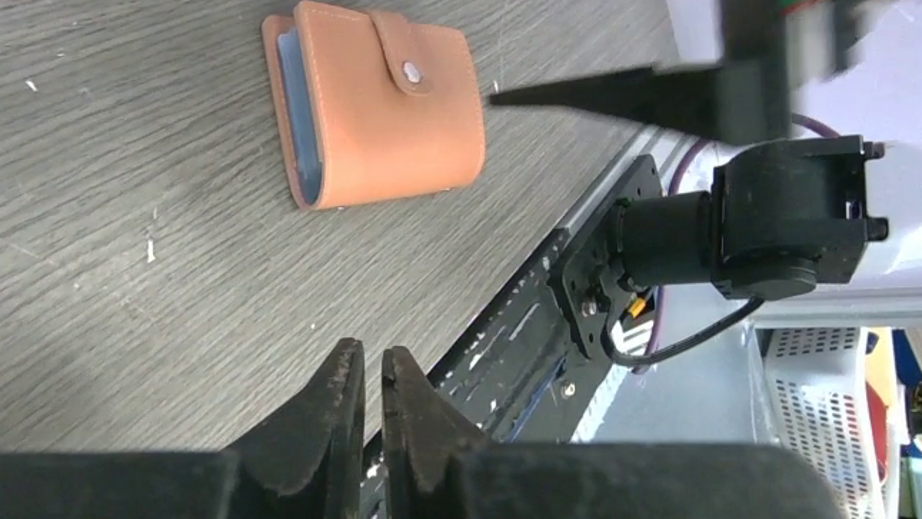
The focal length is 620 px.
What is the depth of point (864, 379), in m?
0.667
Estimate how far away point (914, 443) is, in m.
1.155
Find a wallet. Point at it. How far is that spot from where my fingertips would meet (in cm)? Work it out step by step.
Where the fingertips would meet: at (369, 354), depth ≈ 14.9 cm
Wallet: at (373, 76), depth ≈ 24.3 cm
Ahead = object depth - fingertip depth = 24.3 - 14.9 = 9.4 cm
Right of the fingertips ≈ 0.0 cm
Down from the fingertips ≈ -9.8 cm
Straight-line distance = √(ahead² + right² + down²) = √(9.4² + 0.0² + (-9.8)²) = 13.6 cm
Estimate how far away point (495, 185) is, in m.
0.346
